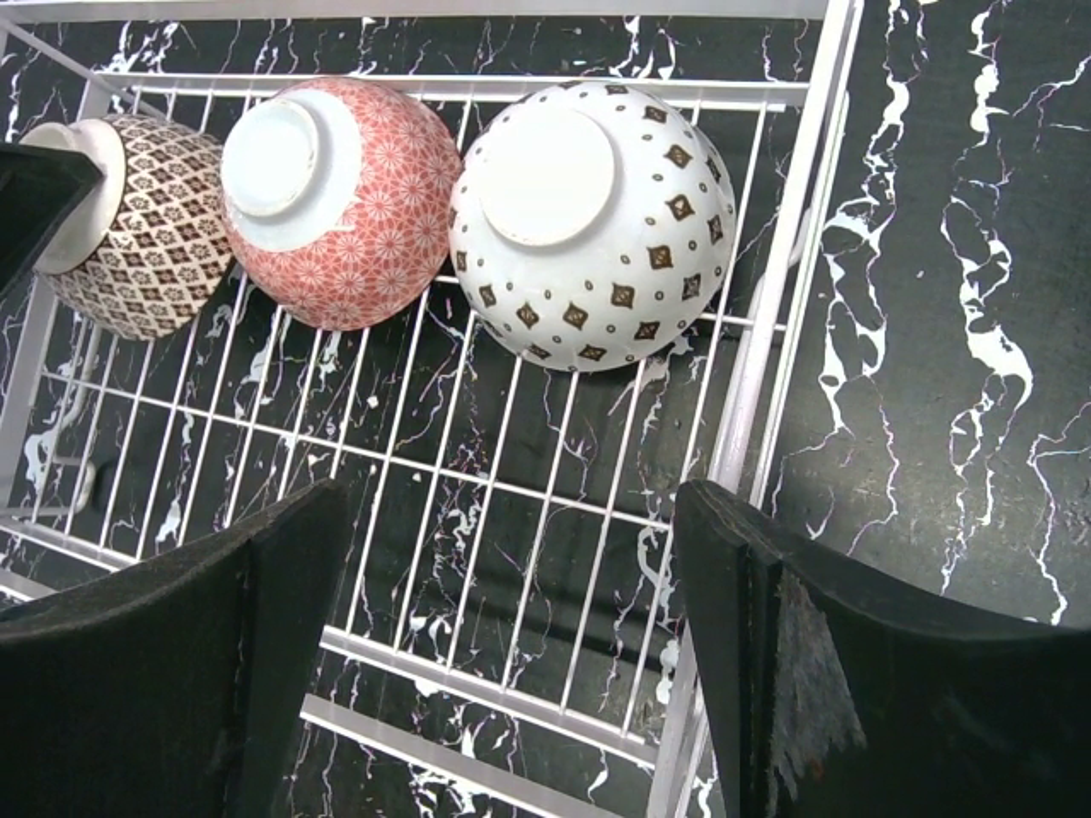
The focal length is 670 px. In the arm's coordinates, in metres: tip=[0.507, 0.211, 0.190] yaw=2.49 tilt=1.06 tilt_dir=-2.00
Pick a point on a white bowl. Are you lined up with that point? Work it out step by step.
White bowl: at (592, 200)
Where the gripper would land if it went straight down: (654, 498)
Offset right in the image ≈ 0.003 m
Offset up in the image ≈ 0.094 m
Image right, in the arm's axes = (cos(yaw), sin(yaw)) = (cos(2.49), sin(2.49)) = (-0.795, 0.606)
Image up, in the arm's axes = (-sin(yaw), cos(yaw)) = (-0.606, -0.795)
Move = offset right * image right + offset up * image up = 0.003 * (-0.795, 0.606) + 0.094 * (-0.606, -0.795) = (-0.059, -0.073) m
Goal = tip + move = (0.507, 0.211) + (-0.059, -0.073) = (0.448, 0.138) m
Distance to move = sqrt((-0.059)^2 + (-0.073)^2) = 0.094 m
Lined up (within 0.02 m)? 0.094 >= 0.02, so no
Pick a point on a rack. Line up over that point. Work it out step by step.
Rack: at (43, 515)
Where the gripper would land if it went straight down: (654, 498)
Offset right in the image ≈ -0.400 m
Offset up in the image ≈ -0.010 m
Image right, in the arm's axes = (cos(yaw), sin(yaw)) = (cos(2.49), sin(2.49)) = (-0.795, 0.606)
Image up, in the arm's axes = (-sin(yaw), cos(yaw)) = (-0.606, -0.795)
Move = offset right * image right + offset up * image up = -0.400 * (-0.795, 0.606) + (-0.010) * (-0.606, -0.795) = (0.324, -0.234) m
Goal = tip + move = (0.507, 0.211) + (0.324, -0.234) = (0.831, -0.023) m
Distance to move = sqrt(0.324^2 + (-0.234)^2) = 0.400 m
Lined up before the move (within 0.02 m)? 0.400 >= 0.02, so no
